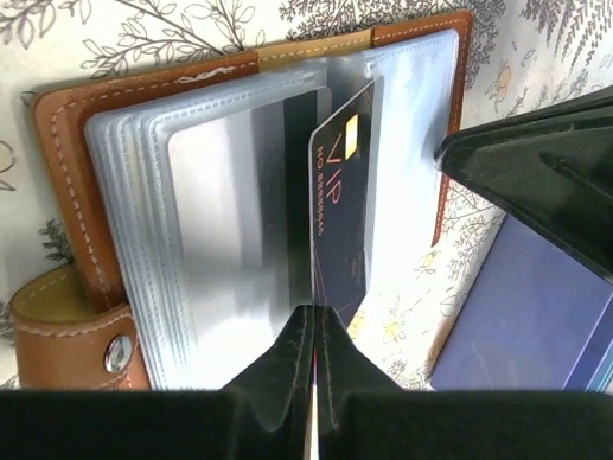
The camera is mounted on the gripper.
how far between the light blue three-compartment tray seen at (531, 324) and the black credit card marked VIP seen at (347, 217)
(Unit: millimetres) roughly 180 millimetres
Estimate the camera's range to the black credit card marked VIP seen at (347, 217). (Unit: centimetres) 15.7 centimetres, roughly.
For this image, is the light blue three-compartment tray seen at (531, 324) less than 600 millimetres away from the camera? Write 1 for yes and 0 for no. 1
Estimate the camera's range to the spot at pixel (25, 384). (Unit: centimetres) The camera is 11.9 centimetres from the spot at pixel (25, 384).
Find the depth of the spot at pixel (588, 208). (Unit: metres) Depth: 0.178 metres.
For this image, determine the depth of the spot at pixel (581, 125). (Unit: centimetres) Around 16.6 centimetres.
